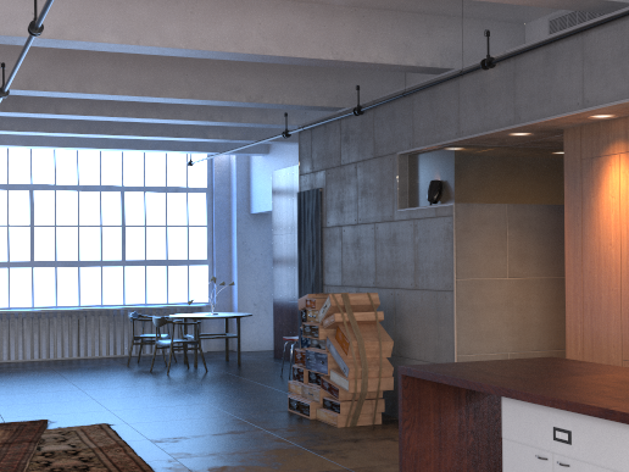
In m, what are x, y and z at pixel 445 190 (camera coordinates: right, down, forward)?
(1.25, -0.43, 10.24)

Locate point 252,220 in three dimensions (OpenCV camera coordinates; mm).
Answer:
(-1103, -285, 19905)

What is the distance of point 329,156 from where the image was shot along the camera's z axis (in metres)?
12.9

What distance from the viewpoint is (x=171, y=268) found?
19905 mm

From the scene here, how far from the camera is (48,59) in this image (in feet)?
39.2

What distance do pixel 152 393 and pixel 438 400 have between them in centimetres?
753

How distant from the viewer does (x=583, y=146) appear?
870 centimetres

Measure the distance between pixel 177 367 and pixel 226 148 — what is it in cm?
389

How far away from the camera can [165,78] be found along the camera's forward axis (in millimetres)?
12346

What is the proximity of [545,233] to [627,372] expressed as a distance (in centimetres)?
422

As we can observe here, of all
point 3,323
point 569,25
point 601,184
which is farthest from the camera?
point 3,323

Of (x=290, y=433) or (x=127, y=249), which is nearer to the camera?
(x=290, y=433)

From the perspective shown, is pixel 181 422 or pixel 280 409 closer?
pixel 181 422

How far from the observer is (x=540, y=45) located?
27.0ft

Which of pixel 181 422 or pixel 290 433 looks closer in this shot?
pixel 290 433

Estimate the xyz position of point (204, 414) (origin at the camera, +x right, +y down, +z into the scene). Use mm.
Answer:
(-1169, 1909, 11726)

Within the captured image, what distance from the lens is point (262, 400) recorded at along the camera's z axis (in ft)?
41.8

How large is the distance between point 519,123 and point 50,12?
13.0 ft

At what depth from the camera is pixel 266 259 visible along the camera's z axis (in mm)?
19977

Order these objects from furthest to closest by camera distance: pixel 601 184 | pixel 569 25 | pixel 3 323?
1. pixel 3 323
2. pixel 569 25
3. pixel 601 184

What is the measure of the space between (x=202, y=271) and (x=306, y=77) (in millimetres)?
7882

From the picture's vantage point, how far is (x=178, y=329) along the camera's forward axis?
19.7 metres

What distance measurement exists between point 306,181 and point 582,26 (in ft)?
20.6
